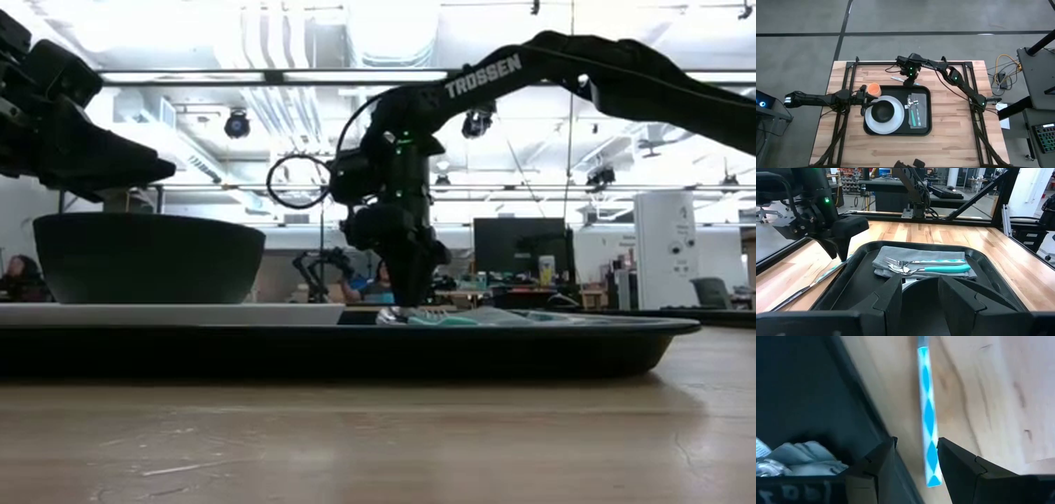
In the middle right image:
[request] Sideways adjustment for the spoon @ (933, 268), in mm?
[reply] Maybe 52 mm to the right.
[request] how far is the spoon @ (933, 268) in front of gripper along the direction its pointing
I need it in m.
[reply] Estimated 0.225 m.
